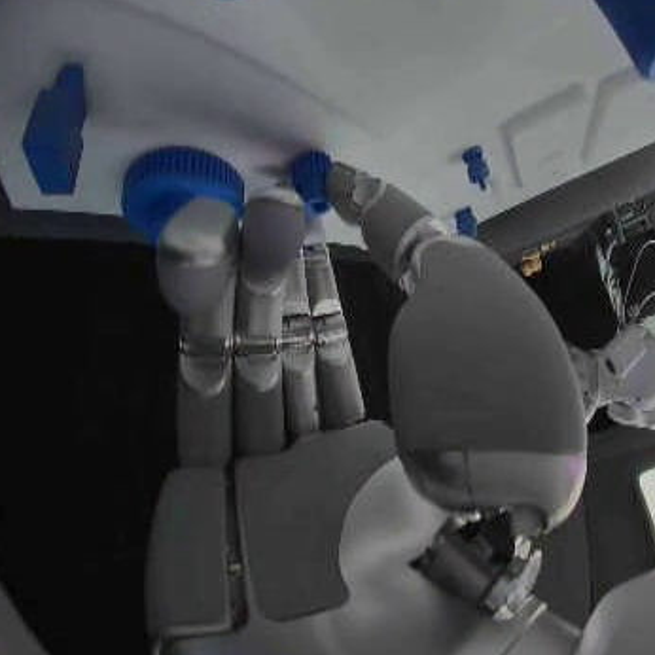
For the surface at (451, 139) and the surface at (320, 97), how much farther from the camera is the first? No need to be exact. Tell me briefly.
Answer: The surface at (451, 139) sits 0.03 meters further back.
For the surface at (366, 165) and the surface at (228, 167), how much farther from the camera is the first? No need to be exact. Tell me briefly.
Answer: The surface at (366, 165) sits 0.02 meters further back.
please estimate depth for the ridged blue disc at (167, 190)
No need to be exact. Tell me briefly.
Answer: About 0.09 meters.
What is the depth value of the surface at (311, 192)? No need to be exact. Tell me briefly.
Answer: The surface at (311, 192) sits about 0.11 meters away.
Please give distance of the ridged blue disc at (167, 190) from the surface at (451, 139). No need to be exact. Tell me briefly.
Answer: About 0.14 meters apart.
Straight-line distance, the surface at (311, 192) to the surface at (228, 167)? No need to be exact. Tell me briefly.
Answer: I'd say 0.04 meters.
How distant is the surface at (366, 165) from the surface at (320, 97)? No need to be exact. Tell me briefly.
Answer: It comes to 0.06 meters.
